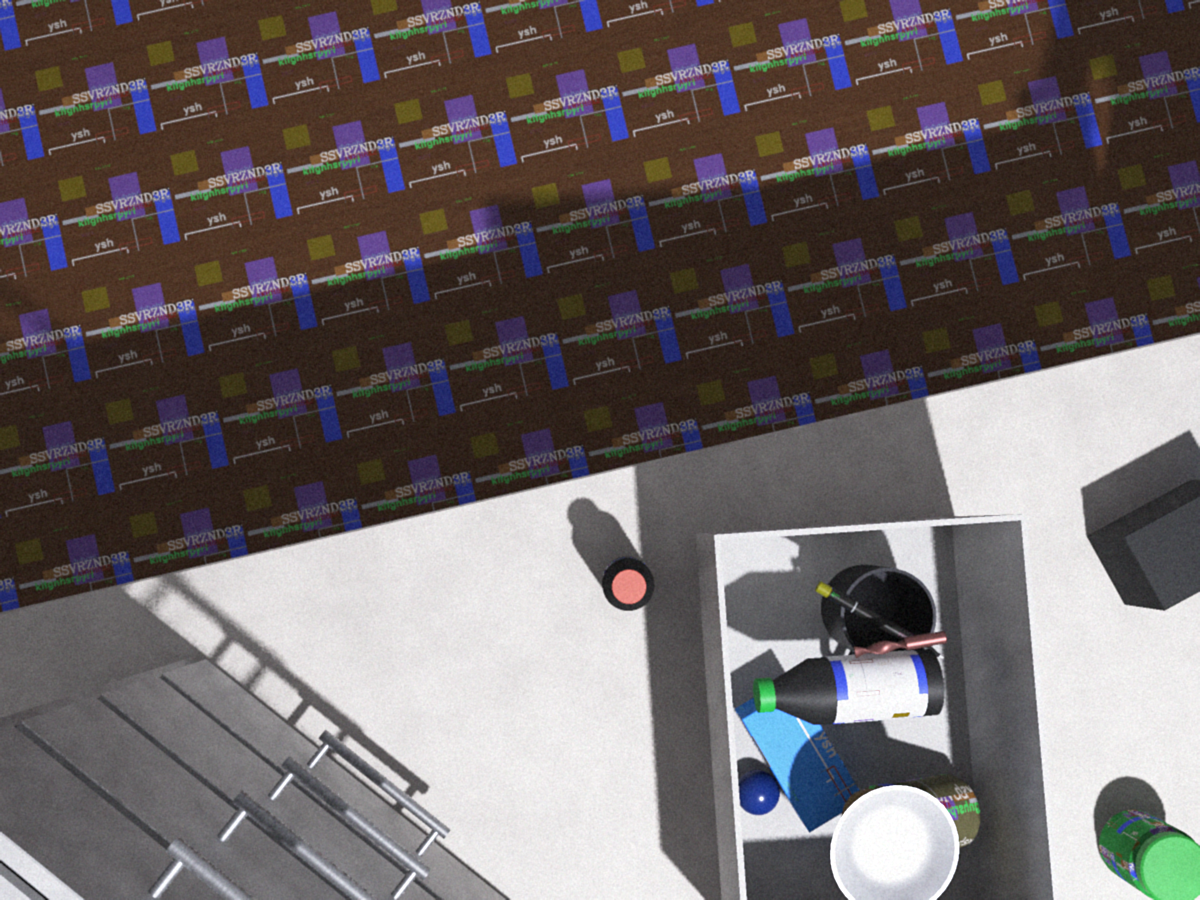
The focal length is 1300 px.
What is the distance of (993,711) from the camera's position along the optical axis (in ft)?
3.933

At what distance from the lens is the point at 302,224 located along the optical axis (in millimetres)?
2048

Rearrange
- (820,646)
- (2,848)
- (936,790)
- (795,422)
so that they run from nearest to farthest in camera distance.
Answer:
1. (2,848)
2. (936,790)
3. (820,646)
4. (795,422)

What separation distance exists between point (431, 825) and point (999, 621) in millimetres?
550

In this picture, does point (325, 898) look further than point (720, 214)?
No

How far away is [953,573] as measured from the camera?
129.6cm

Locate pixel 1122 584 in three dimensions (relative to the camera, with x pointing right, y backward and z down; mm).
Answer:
(510, -1272, 131)

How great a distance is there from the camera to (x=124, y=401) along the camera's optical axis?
2.032 m

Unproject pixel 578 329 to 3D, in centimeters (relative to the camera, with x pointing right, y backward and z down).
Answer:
(-3.4, -203.7, -18.8)

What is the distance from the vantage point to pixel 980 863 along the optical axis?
1277mm

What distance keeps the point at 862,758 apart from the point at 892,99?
46.14 inches

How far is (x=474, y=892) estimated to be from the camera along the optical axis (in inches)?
48.08

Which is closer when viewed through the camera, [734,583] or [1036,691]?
[1036,691]

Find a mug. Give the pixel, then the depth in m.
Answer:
[882, 598], 1.291 m

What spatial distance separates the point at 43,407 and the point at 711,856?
1317 mm

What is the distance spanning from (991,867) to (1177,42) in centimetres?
143.4

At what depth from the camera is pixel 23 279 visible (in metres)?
2.044

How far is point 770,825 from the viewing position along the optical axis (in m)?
1.282
